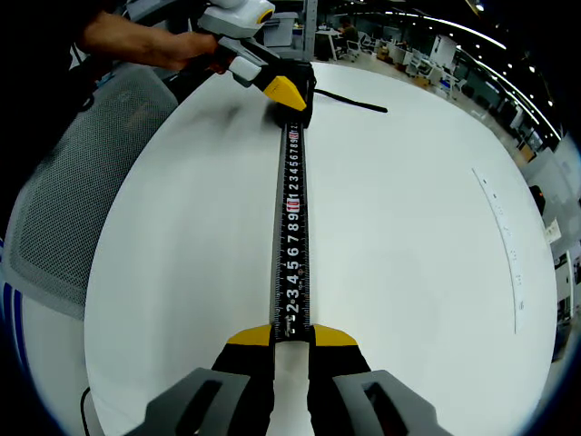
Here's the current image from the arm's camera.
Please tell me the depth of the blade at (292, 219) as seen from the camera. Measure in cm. 15.1 centimetres
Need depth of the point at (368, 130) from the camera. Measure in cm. 23.7 centimetres
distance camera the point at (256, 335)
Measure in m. 0.089 metres
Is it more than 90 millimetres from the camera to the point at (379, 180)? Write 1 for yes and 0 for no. 1
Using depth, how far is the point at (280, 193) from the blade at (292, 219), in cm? 3.1 centimetres
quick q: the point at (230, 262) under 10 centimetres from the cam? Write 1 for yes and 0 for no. 0
